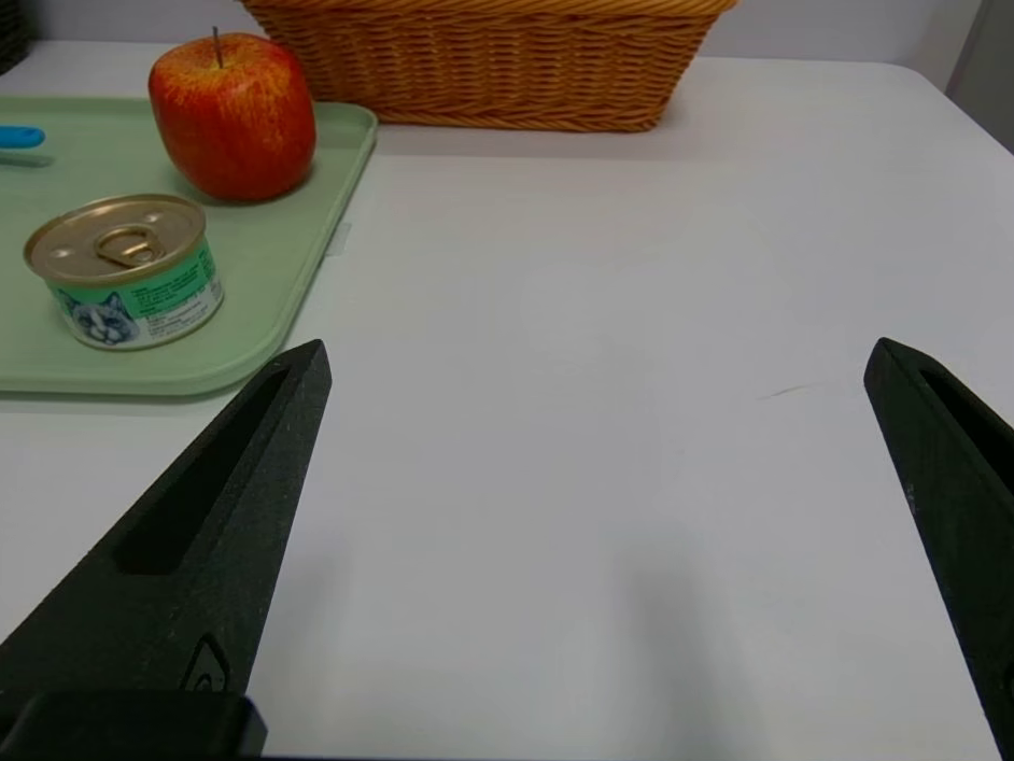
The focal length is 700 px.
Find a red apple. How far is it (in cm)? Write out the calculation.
Pixel: (230, 93)
Edges: (161, 137), (310, 100)
Size in pixels = √((310 - 161)² + (137 - 100)²) = 154 px
Actual size ≈ 7.3 cm
Distance = focal length × actual size / size in pixels = 700 × 7.3 / 154 = 33.2 cm
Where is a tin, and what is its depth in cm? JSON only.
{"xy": [121, 256], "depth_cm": 26.7}
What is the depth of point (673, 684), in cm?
18.5
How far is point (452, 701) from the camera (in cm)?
18.1
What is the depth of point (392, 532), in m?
0.22
